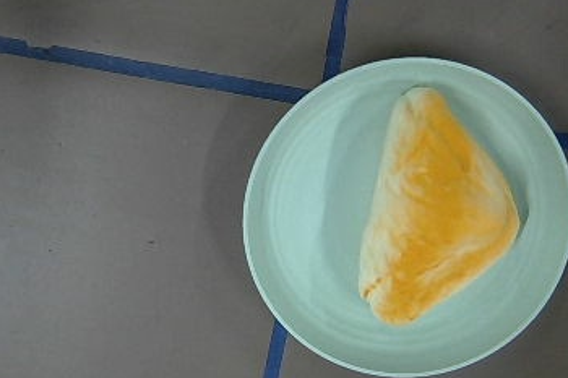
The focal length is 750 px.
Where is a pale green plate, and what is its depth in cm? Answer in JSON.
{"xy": [312, 179], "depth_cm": 47.2}
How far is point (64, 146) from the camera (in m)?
0.48
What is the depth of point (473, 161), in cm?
43.5
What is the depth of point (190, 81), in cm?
47.0
